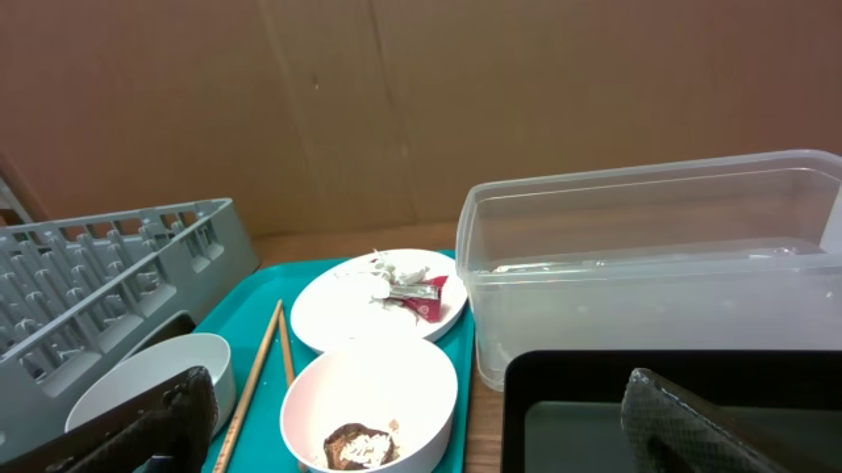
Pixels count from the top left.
The horizontal direction the black tray @ (779,386) must move in the image to reach the teal tray @ (238,319) is left.
the teal tray @ (238,319) is the destination; in depth from the camera, the black tray @ (779,386) goes farther
